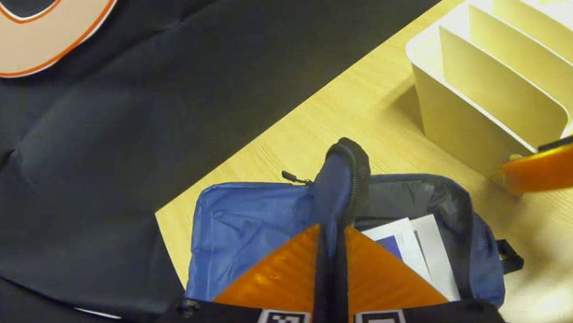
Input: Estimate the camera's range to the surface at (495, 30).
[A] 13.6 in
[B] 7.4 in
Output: [A] 13.6 in
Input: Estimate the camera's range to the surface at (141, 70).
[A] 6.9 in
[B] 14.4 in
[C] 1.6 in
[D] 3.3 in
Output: [B] 14.4 in
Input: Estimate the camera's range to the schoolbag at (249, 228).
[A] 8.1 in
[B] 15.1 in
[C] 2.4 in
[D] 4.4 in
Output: [B] 15.1 in
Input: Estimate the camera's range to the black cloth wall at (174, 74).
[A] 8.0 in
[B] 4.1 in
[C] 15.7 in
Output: [C] 15.7 in
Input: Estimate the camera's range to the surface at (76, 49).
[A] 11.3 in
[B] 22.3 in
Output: [A] 11.3 in
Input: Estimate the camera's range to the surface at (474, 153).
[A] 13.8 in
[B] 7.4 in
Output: [A] 13.8 in
